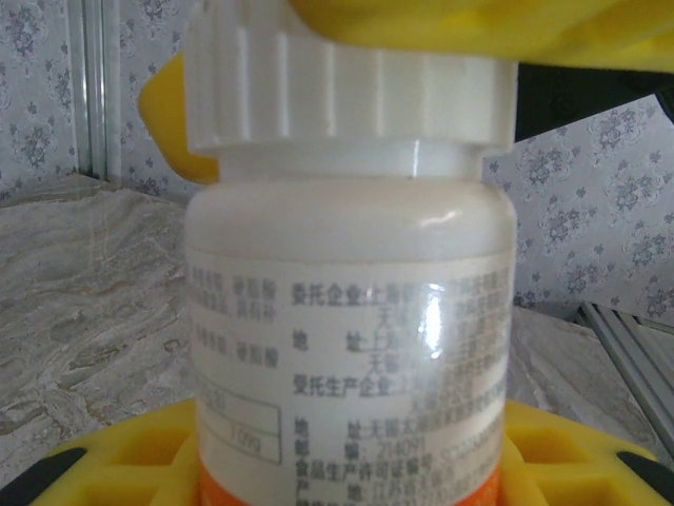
**Question:** Which lies at a shorter distance from the camera: the white bottle near <348, 317> or pixel <651, 198>?
**Answer:** The white bottle near <348, 317>

**Question:** Which lies at a shorter distance from the camera: pixel <70, 38> or pixel <510, 374>?
**Answer:** Pixel <510, 374>

**Question:** Which lies at a shorter distance from the camera: pixel <67, 356> or pixel <84, 46>?
**Answer:** Pixel <67, 356>

